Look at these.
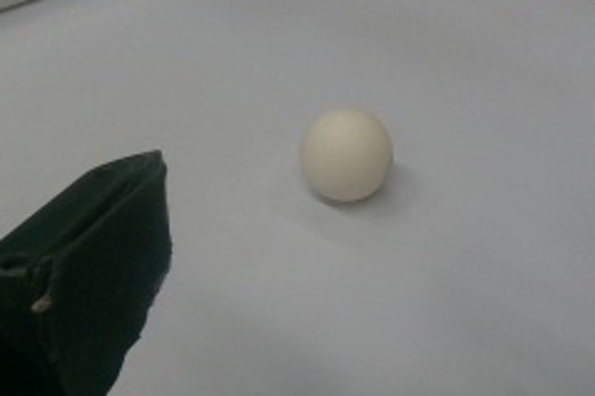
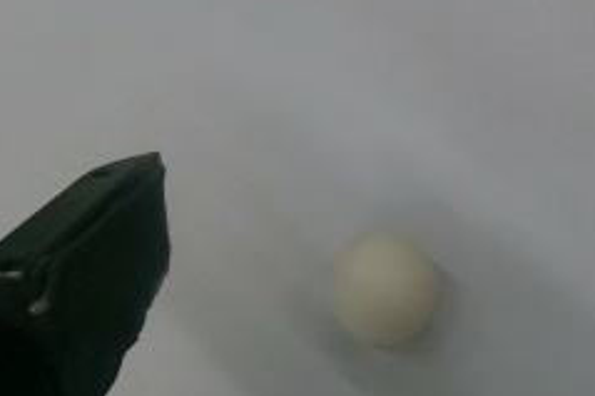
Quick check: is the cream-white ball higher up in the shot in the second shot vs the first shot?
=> no
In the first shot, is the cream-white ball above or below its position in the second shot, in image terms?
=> above
